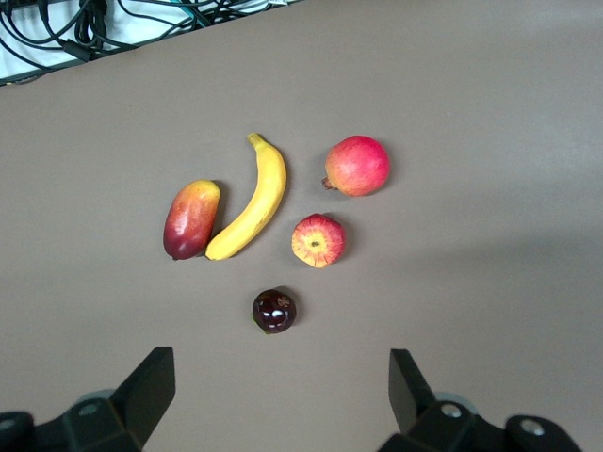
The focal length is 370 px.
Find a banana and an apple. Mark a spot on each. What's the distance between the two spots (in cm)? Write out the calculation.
Banana: at (239, 233), depth ≈ 50.1 cm
Apple: at (318, 237), depth ≈ 45.6 cm
Gap in the image plane ≈ 10.7 cm
Depth gap = 50.1 − 45.6 = 4.5 cm
Straight-line distance = √(gap in the image plane² + depth gap²) = √(10.7² + 4.5²) = 11.6 cm
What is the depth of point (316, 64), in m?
0.503
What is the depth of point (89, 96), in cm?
57.1
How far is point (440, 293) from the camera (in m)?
0.495
